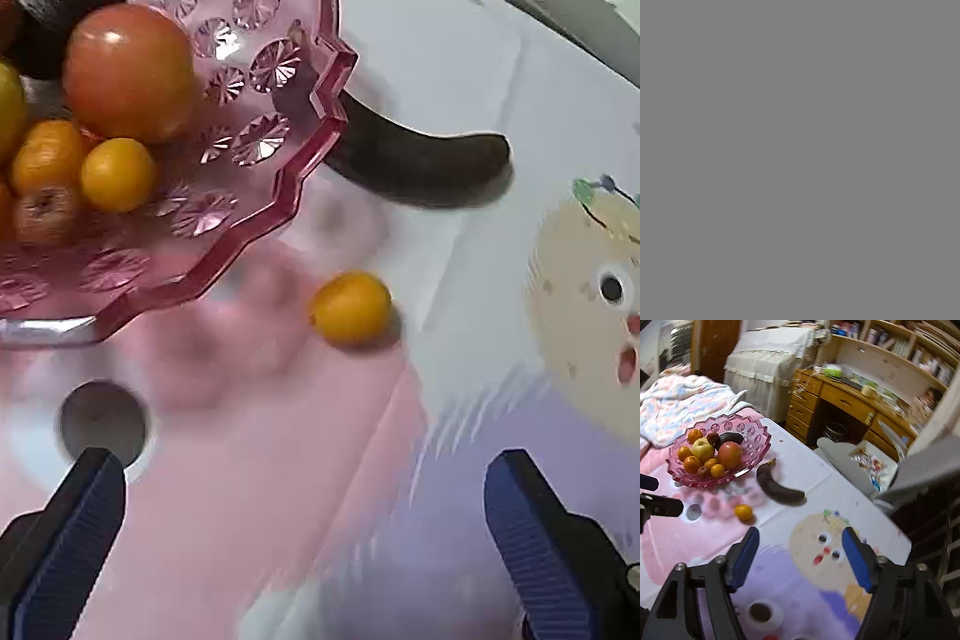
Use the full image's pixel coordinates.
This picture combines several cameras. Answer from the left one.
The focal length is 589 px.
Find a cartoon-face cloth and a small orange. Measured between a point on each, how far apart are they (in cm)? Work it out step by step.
Cartoon-face cloth: pixel (632, 330), depth ≈ 31.3 cm
Small orange: pixel (350, 308), depth ≈ 25.4 cm
Difference across the image ≈ 18.0 cm
Depth difference = 31.3 − 25.4 = 5.9 cm
Distance = √(difference across the image² + depth difference²) = √(18.0² + 5.9²) = 18.9 cm
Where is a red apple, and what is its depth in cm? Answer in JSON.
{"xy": [128, 72], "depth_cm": 22.6}
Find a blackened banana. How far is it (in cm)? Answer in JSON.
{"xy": [425, 157], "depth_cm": 28.4}
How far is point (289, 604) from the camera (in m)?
0.239
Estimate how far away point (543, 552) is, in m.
0.087
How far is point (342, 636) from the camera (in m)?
0.238
